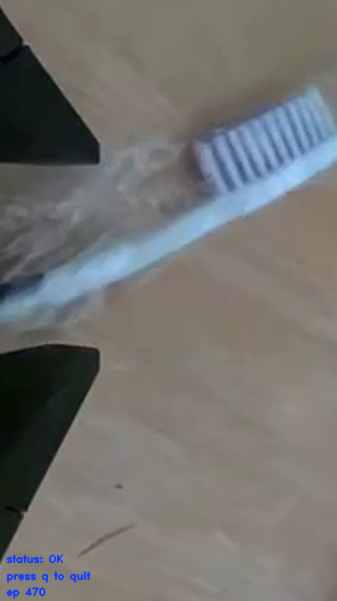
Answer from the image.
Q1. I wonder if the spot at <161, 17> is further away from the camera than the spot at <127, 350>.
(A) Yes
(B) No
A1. B

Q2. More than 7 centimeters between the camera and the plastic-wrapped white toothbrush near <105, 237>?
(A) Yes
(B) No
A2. A

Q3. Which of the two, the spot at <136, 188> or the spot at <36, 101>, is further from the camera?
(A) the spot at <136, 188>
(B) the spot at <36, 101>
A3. A

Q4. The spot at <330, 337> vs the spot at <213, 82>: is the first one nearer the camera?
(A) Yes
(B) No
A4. B

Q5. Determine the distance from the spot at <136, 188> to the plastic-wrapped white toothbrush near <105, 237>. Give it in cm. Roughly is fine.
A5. 1 centimeter

